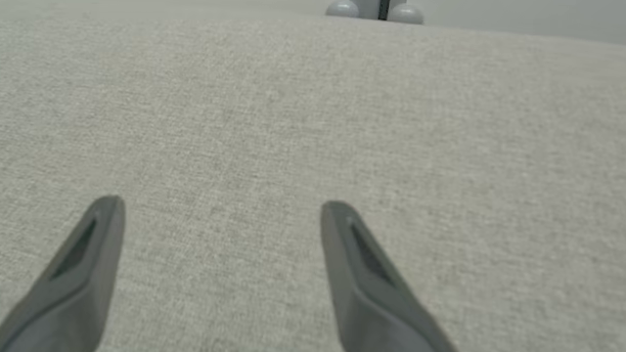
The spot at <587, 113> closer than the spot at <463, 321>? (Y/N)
N.
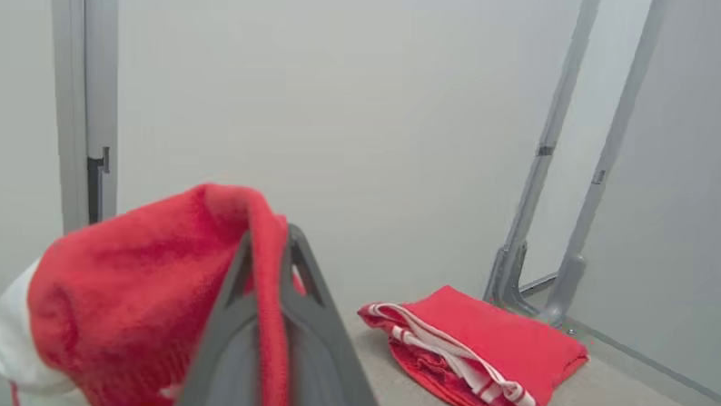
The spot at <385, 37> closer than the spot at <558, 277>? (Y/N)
Y.
